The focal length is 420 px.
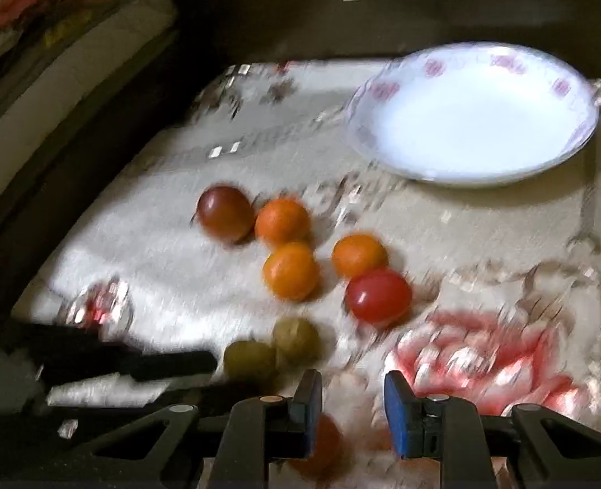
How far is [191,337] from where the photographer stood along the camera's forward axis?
0.245 m

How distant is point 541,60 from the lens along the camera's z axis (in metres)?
0.265

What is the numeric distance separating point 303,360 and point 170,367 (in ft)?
0.219

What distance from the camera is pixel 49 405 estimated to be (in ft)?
0.381

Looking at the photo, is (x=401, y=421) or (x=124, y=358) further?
(x=124, y=358)

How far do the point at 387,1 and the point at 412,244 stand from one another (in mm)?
249

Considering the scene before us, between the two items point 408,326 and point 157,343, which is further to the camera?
point 157,343

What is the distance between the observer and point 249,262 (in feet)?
0.887

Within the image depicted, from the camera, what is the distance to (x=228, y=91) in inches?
17.96

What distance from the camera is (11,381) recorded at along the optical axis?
120 millimetres

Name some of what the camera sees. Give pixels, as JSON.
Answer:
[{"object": "small red tomato", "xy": [323, 445]}]

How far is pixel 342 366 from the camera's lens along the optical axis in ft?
0.659

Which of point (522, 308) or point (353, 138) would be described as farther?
point (353, 138)

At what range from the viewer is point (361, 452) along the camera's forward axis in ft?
0.551

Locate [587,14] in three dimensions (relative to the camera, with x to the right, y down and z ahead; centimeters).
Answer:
(22.5, -19.9, 24.3)

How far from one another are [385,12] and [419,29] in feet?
0.120

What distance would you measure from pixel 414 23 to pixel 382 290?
11.00 inches

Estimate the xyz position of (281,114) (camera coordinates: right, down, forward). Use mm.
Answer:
(-20, -124, 384)
